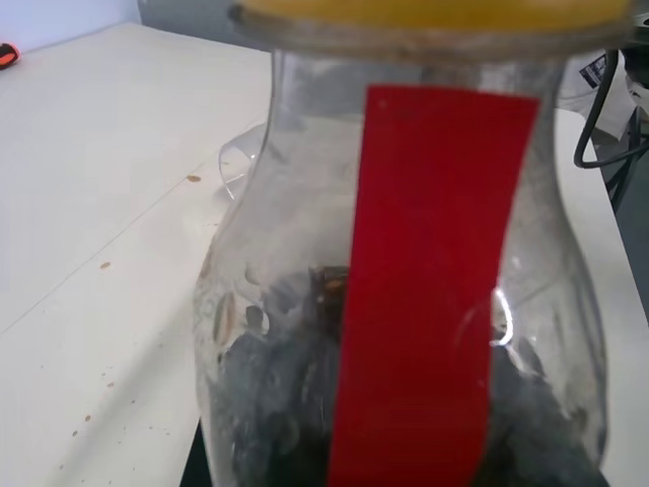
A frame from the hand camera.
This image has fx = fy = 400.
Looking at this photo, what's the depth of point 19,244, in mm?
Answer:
290 mm
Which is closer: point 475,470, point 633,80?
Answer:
Point 475,470
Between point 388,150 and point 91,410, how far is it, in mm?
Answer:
219 mm
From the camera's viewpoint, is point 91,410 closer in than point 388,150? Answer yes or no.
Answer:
No
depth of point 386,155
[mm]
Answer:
62 mm
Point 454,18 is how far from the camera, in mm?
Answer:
133 mm
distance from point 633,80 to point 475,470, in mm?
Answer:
311 mm
